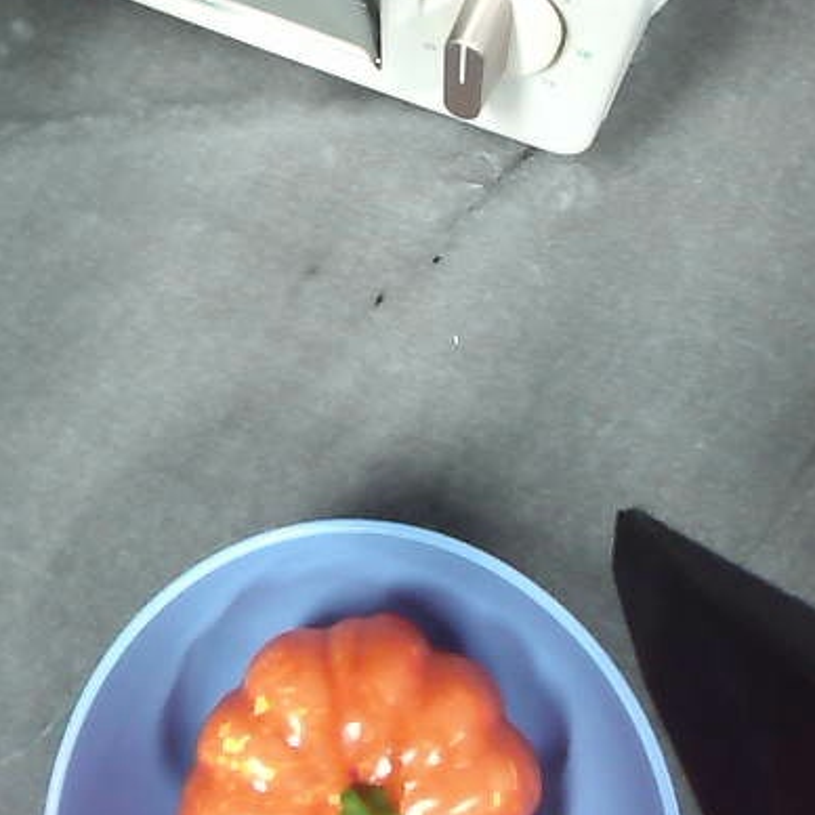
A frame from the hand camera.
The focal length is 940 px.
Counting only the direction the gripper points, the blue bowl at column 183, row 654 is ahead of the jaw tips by 0.086m.
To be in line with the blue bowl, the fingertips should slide 0.025m left.
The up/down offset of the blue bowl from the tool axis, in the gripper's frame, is 0.092m down.
